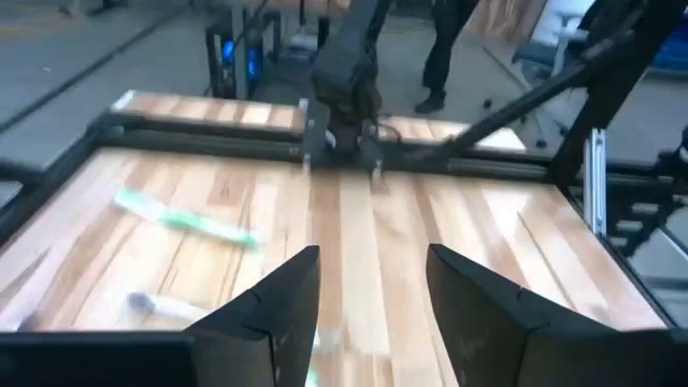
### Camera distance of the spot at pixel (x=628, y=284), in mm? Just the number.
425

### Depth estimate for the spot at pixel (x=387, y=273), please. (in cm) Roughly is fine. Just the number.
39

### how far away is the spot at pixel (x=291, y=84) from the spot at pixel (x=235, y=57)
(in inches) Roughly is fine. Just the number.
27

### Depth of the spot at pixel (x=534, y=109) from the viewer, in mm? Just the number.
486

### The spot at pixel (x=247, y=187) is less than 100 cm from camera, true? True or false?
true

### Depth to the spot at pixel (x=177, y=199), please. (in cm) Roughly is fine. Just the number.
45

